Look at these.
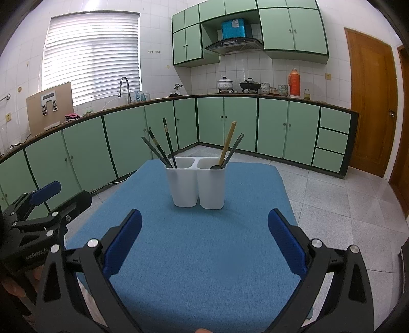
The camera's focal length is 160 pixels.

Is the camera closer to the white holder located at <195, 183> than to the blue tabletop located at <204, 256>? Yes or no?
no
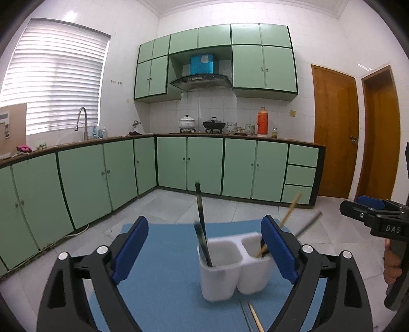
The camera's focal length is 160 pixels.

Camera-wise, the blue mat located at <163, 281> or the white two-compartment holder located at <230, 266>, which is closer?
the white two-compartment holder
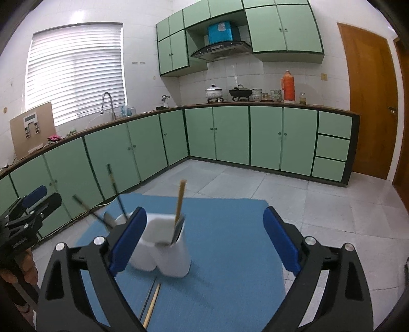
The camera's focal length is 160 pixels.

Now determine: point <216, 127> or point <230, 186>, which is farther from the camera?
point <216, 127>
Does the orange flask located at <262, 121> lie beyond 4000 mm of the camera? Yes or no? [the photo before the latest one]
no
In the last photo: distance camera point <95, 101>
roughly 1469 mm
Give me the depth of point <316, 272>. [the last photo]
roughly 44 mm
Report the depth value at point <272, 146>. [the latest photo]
roughly 1532 mm
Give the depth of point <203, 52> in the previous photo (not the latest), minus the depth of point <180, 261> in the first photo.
1406 mm
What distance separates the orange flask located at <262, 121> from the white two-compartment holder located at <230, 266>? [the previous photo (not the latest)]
roughly 1650 mm
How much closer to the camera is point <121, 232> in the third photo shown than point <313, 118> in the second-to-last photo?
1644 mm
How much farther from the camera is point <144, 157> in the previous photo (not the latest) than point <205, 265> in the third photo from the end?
1564 mm
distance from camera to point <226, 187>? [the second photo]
roughly 1850 mm
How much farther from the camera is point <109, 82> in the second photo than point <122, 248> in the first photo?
1502 mm
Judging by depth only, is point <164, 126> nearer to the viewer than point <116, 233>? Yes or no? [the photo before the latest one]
no
